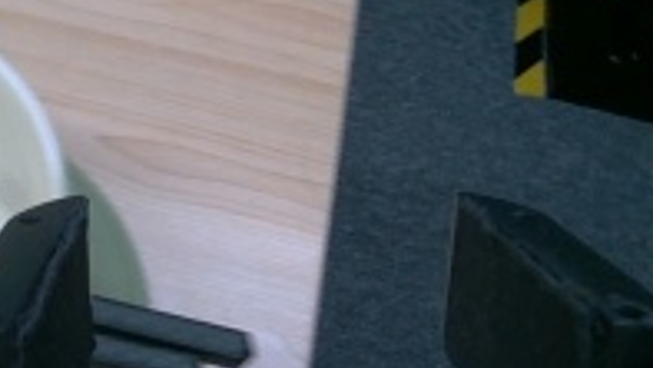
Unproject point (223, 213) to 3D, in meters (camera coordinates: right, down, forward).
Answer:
(-0.034, 0.010, 0.231)

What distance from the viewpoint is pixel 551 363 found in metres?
0.079

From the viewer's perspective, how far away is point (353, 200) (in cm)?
104.8

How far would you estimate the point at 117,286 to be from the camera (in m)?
0.207

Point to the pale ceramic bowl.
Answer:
(8,114)

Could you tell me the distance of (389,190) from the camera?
3.524 feet

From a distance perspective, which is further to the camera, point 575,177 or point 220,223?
point 575,177

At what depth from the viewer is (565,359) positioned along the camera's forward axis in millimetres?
77

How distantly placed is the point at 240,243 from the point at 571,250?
151 millimetres

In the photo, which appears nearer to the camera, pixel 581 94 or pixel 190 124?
pixel 190 124

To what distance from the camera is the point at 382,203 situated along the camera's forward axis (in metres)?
1.059

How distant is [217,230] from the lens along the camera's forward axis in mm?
228

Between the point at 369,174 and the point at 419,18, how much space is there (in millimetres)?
353

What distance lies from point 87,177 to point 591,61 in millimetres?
1214

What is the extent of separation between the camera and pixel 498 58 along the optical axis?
1.279 meters

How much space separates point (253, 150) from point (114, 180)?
49 millimetres

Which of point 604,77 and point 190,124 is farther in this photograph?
point 604,77

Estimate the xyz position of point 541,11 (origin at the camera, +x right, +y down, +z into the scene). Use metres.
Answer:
(0.371, -0.304, 1.353)
